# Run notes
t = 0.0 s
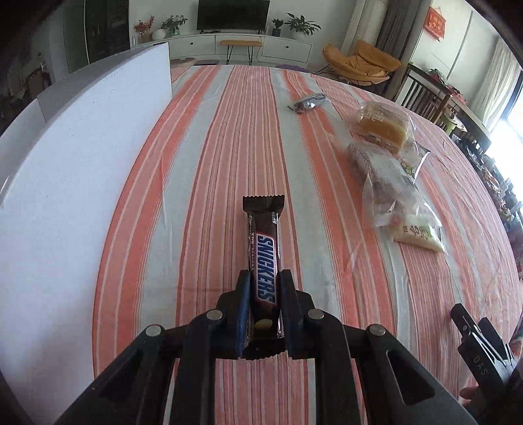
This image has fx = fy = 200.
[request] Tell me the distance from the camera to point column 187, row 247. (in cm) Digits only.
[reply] 13.6
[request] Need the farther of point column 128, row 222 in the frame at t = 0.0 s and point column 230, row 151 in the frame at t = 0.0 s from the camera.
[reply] point column 230, row 151 in the frame at t = 0.0 s
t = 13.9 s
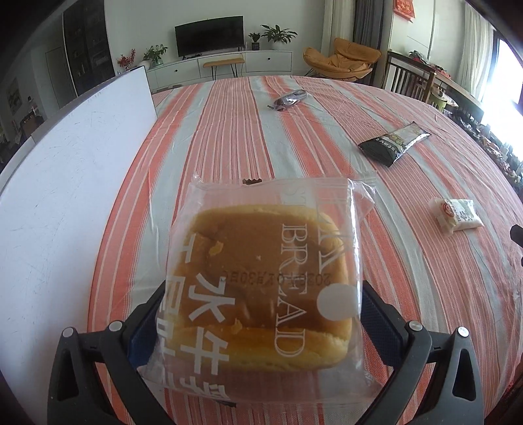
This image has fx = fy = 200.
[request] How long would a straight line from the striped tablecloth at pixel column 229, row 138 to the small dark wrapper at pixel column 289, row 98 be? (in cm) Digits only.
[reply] 12.9
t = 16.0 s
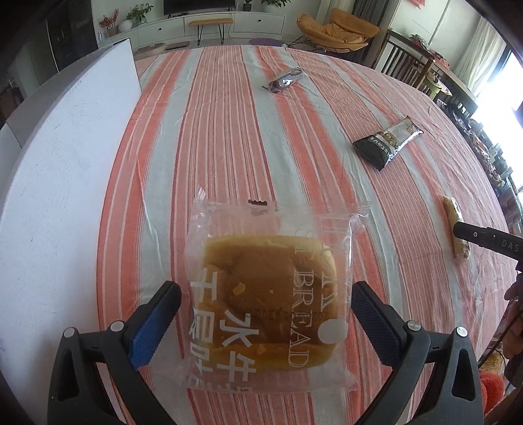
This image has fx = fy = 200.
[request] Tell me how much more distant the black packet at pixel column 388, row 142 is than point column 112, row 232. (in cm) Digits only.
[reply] 7.2
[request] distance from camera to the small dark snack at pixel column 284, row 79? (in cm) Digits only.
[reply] 22.9
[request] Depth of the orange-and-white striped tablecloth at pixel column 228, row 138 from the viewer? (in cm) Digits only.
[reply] 18.6
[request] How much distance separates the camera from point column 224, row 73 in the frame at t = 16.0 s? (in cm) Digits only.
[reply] 24.8
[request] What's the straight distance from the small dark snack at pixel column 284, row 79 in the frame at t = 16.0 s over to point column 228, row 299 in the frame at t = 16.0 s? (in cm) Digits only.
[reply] 28.1
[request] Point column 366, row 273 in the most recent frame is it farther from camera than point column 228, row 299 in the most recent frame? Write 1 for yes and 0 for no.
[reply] 1
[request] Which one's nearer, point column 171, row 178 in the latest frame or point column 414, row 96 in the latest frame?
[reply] point column 171, row 178 in the latest frame
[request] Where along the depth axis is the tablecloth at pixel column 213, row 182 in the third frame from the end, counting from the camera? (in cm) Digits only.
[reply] 16.9
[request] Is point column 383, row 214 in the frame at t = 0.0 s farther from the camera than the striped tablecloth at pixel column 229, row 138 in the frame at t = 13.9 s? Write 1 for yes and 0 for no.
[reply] 0
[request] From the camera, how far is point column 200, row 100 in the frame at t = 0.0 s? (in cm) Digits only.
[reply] 24.9
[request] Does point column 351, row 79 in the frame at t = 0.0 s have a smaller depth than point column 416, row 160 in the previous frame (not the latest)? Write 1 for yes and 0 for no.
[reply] 0
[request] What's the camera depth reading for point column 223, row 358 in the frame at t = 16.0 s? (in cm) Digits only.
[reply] 7.2
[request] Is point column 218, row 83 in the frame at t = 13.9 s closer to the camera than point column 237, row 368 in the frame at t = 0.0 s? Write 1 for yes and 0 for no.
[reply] 0
